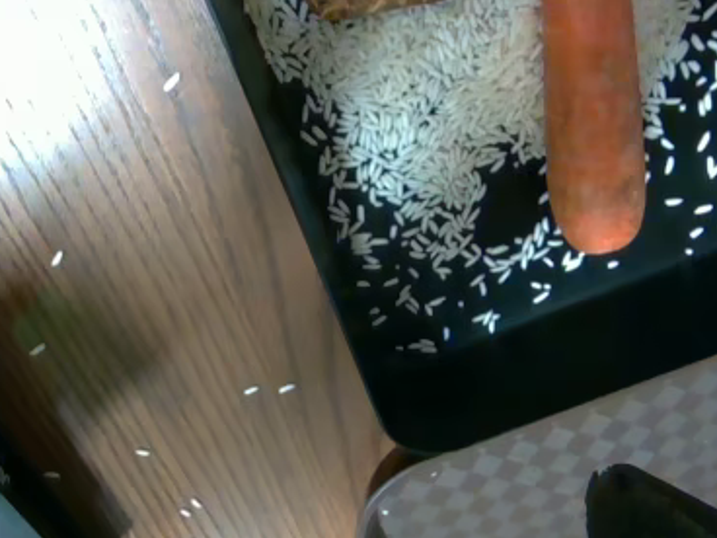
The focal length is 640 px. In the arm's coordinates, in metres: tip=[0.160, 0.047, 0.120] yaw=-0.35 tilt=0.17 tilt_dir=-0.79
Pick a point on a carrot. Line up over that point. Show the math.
Carrot: pixel (595, 160)
Spot straight below the gripper: (227, 178)
Offset right in the picture ≈ 0.108 m
Offset up in the picture ≈ 0.013 m
Picture right, in the arm's axes = (cos(yaw), sin(yaw)) = (cos(-0.35), sin(-0.35)) = (0.939, -0.343)
Picture up, in the arm's axes = (-sin(yaw), cos(yaw)) = (0.343, 0.939)
Move = offset right × picture right + offset up × picture up = 0.108 × (0.939, -0.343) + 0.013 × (0.343, 0.939) = (0.106, -0.025) m
Target = tip + move = (0.160, 0.047) + (0.106, -0.025) = (0.266, 0.022) m
Distance to move = √(0.106² + (-0.025)²) = 0.109 m
Already lined up (within 0.02 m)? 0.109 ≥ 0.02, so no
